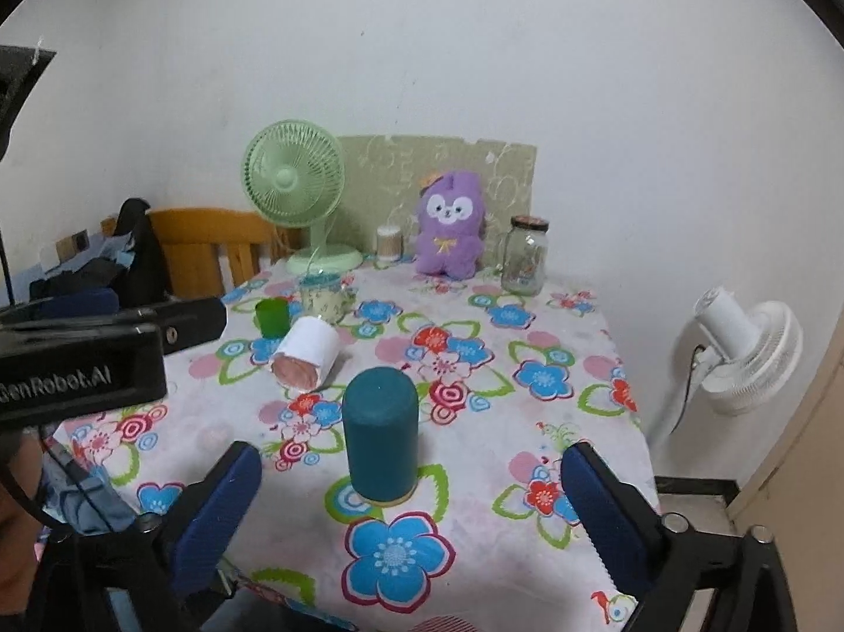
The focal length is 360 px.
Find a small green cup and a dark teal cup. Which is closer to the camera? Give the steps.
Small green cup: pixel (273, 322), depth ≈ 50.2 cm
Dark teal cup: pixel (381, 401), depth ≈ 24.2 cm
Compare the depths: 24.2 < 50.2
Closer: dark teal cup
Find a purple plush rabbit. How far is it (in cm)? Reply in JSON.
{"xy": [449, 245], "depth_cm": 68.8}
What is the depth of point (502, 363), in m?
0.47
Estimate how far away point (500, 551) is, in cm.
24.4
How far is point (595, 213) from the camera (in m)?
0.67
